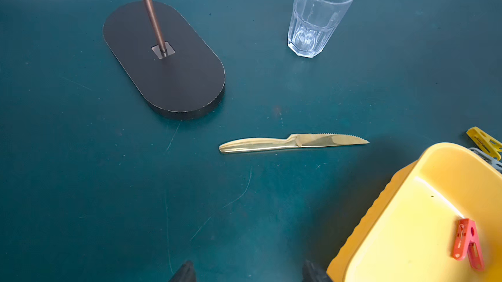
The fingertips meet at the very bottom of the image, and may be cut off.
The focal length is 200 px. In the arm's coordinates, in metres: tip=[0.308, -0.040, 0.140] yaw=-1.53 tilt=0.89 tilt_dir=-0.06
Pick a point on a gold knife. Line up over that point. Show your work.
Gold knife: pixel (325, 139)
Where the gripper would land: (238, 264)
Offset right in the picture ≈ 0.122 m
Offset up in the picture ≈ 0.151 m
Picture right, in the arm's axes = (cos(yaw), sin(yaw)) = (cos(-1.53), sin(-1.53)) = (0.041, -0.999)
Picture up, in the arm's axes = (-sin(yaw), cos(yaw)) = (0.999, 0.041)
Move = offset right · picture right + offset up · picture up = 0.122 · (0.041, -0.999) + 0.151 · (0.999, 0.041) = (0.156, -0.116) m
New position = tip + move = (0.308, -0.040) + (0.156, -0.116) = (0.464, -0.156) m
Length of the move = √(0.156² + (-0.116)²) = 0.194 m
Lined up to begin with (within 0.02 m)? 0.194 ≥ 0.02, so no
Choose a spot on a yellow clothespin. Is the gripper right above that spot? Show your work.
Yellow clothespin: pixel (483, 141)
Where the gripper would land: (238, 264)
Offset right in the picture ≈ 0.377 m
Offset up in the picture ≈ 0.158 m
Picture right, in the arm's axes = (cos(yaw), sin(yaw)) = (cos(-1.53), sin(-1.53)) = (0.041, -0.999)
Picture up, in the arm's axes = (-sin(yaw), cos(yaw)) = (0.999, 0.041)
Move = offset right · picture right + offset up · picture up = 0.377 · (0.041, -0.999) + 0.158 · (0.999, 0.041) = (0.173, -0.370) m
New position = tip + move = (0.308, -0.040) + (0.173, -0.370) = (0.481, -0.410) m
Length of the move = √(0.173² + (-0.370)²) = 0.408 m
Lined up (within 0.02 m)? 0.408 ≥ 0.02, so no
